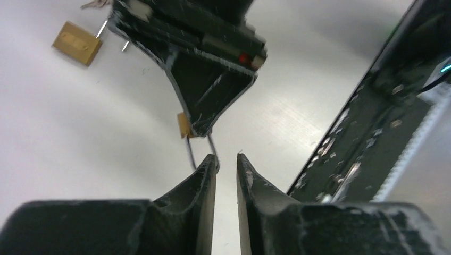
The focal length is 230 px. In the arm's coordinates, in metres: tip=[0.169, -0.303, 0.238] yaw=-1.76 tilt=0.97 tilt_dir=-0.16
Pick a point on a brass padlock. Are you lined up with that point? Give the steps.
Brass padlock: at (75, 42)
Spot straight below the gripper: (233, 152)
Offset right in the picture ≈ -0.256 m
Offset up in the picture ≈ 0.180 m
Picture right, in the arm's axes = (cos(yaw), sin(yaw)) = (cos(-1.76), sin(-1.76)) = (-0.188, -0.982)
Picture up, in the arm's axes = (-sin(yaw), cos(yaw)) = (0.982, -0.188)
Move = offset right × picture right + offset up × picture up = -0.256 × (-0.188, -0.982) + 0.180 × (0.982, -0.188) = (0.225, 0.218) m
Target = tip + move = (0.169, -0.303) + (0.225, 0.218) = (0.394, -0.085) m
Length of the move = √(0.225² + 0.218²) = 0.313 m
Lined up (within 0.02 m)? 0.313 ≥ 0.02, so no
